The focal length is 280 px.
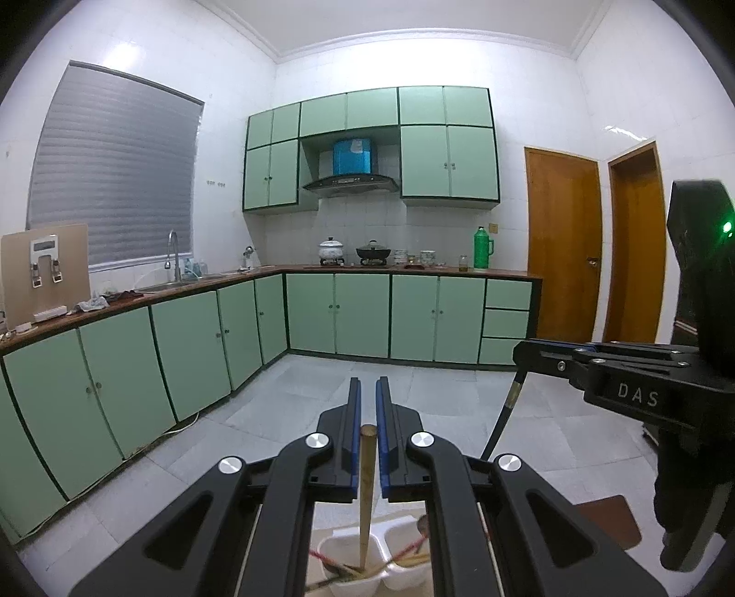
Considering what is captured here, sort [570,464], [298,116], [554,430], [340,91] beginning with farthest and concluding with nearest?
[340,91] > [298,116] > [554,430] > [570,464]

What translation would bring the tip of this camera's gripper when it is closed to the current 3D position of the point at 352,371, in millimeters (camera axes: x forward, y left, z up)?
(2090, 121, -438)

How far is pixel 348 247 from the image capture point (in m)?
2.71

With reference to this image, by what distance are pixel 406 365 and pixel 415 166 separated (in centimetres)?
162.1

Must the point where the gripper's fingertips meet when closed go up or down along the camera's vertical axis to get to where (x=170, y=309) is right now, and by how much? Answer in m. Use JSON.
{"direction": "up", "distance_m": 0.050}

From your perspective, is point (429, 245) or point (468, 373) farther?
point (429, 245)

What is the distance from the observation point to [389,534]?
271mm

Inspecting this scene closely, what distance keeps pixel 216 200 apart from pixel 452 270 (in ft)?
6.87

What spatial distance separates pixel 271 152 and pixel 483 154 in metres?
1.90

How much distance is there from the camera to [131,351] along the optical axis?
3.222 feet

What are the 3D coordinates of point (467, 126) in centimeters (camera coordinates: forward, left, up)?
(180.1, -80.4, 148.8)

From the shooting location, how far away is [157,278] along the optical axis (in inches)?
61.45

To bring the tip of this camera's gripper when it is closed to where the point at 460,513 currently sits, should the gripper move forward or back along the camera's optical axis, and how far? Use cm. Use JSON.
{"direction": "back", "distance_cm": 8.0}

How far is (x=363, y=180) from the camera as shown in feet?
6.93

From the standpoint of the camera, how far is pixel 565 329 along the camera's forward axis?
2.36 meters

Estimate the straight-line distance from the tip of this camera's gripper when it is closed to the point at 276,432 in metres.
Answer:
1.50

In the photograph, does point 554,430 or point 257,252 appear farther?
point 257,252

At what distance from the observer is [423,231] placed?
2.51 m

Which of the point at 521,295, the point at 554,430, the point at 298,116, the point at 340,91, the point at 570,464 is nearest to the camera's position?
the point at 570,464

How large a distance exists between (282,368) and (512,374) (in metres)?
1.89

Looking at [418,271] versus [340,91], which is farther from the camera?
[340,91]

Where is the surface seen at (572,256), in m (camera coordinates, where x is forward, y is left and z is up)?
(2.190, -2.017, 0.548)

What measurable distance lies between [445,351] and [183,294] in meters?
1.90

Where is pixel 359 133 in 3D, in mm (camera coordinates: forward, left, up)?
(2127, 73, 1573)

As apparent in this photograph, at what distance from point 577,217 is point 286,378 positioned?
304.8cm

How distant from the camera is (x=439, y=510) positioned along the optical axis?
5.3 cm

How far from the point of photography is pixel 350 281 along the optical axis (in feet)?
7.38
